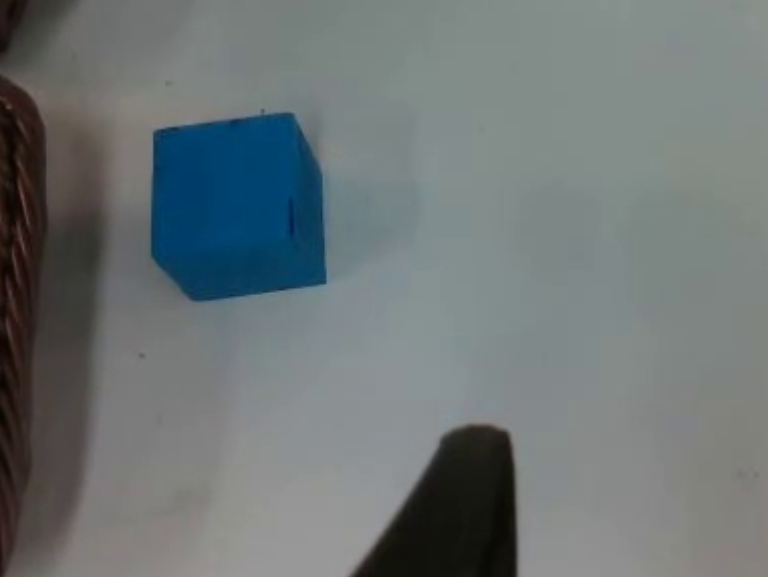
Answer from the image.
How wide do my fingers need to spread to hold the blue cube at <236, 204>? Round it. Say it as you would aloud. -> Six centimetres.
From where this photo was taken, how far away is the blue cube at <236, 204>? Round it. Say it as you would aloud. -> Forty-two centimetres.
